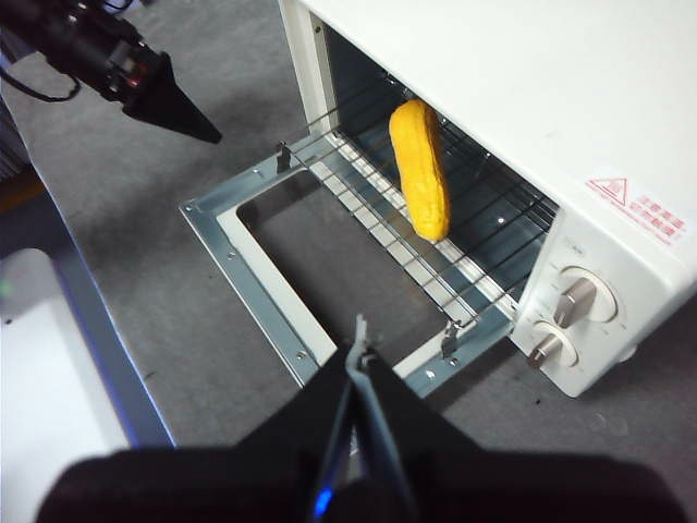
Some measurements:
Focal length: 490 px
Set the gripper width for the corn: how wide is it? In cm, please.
3.4
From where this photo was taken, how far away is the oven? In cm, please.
27.2
